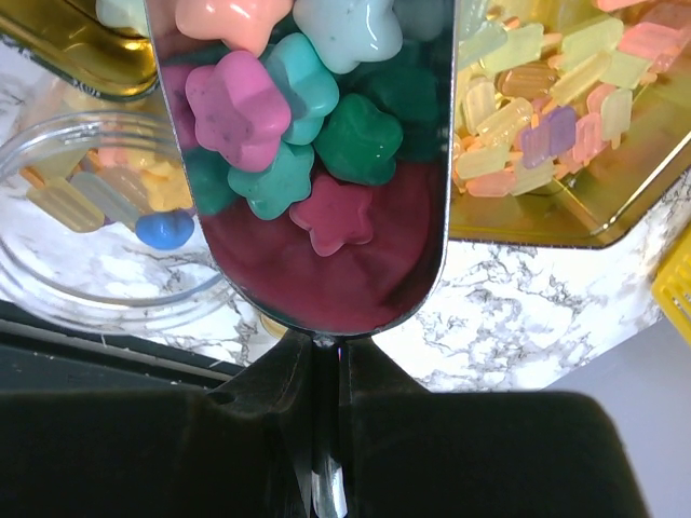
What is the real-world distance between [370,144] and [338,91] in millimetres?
13

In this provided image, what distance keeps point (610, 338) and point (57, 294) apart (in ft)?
1.778

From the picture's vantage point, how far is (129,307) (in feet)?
0.785

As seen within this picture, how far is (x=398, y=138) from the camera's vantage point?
0.284 feet

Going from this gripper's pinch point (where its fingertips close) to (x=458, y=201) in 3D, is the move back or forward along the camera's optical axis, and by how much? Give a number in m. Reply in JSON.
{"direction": "forward", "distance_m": 0.073}

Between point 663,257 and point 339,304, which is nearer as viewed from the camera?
point 339,304

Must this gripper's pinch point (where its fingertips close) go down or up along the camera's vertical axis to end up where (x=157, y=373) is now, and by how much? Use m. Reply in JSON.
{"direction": "down", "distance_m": 0.059}

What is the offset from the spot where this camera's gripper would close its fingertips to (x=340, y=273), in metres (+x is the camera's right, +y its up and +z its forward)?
(0.004, 0.017, -0.049)

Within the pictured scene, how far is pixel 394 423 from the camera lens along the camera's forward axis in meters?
0.032

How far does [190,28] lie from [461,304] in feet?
0.983

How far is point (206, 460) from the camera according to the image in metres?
0.030

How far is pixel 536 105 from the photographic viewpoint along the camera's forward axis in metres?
0.206

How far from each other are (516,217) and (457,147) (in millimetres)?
59

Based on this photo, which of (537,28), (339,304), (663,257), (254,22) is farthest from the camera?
(663,257)

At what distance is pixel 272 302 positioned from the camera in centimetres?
10.2

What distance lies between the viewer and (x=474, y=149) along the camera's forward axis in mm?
213

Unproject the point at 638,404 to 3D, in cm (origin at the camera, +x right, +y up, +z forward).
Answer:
(36.0, -17.7, 52.0)

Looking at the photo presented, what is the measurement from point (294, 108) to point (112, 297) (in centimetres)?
19.4

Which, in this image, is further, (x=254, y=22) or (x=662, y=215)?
(x=662, y=215)

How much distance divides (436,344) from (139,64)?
1.042 feet

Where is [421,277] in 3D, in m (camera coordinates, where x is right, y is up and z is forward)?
(0.016, -0.004, 0.093)

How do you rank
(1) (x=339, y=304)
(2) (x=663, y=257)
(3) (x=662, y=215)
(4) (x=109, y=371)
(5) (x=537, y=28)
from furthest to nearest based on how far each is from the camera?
(2) (x=663, y=257), (3) (x=662, y=215), (4) (x=109, y=371), (5) (x=537, y=28), (1) (x=339, y=304)

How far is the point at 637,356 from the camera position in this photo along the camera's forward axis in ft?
1.760

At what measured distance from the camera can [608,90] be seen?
21.3 cm

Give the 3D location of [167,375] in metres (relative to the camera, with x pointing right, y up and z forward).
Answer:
(-0.128, -0.080, 0.298)

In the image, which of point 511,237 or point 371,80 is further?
point 511,237

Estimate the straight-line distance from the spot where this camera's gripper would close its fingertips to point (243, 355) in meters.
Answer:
0.178
